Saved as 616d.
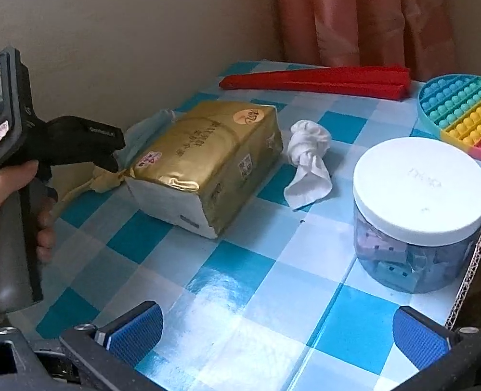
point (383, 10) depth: 567 mm
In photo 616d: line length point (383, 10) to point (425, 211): 528 mm
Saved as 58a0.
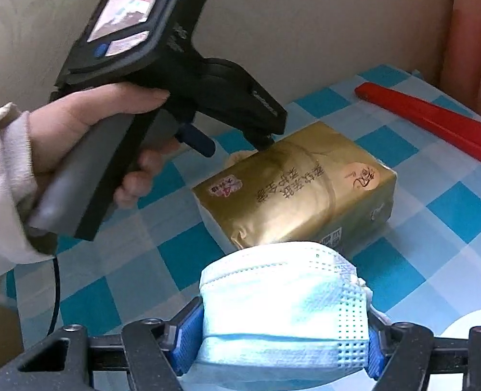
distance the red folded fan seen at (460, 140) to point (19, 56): 454 mm
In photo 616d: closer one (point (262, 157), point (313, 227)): Point (313, 227)
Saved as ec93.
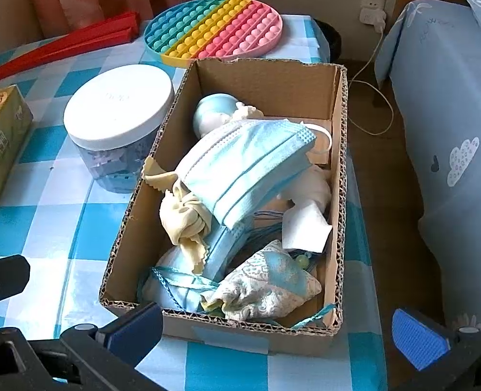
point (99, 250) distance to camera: 284 mm
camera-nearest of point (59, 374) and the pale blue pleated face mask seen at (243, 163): Point (59, 374)
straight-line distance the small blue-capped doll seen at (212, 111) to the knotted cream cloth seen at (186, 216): 113 mm
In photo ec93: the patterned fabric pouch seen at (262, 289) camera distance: 208 mm
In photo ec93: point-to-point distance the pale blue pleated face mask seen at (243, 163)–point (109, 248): 143 mm
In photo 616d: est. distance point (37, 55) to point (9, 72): 147 mm
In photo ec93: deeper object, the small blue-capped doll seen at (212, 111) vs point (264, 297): The small blue-capped doll seen at (212, 111)
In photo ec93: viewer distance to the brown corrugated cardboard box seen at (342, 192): 215 mm
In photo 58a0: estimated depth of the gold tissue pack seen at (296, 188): 263 mm
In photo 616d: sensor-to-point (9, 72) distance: 212 mm
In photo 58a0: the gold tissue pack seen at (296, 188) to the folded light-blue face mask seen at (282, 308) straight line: 164 mm
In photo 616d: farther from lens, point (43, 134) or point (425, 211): Point (43, 134)
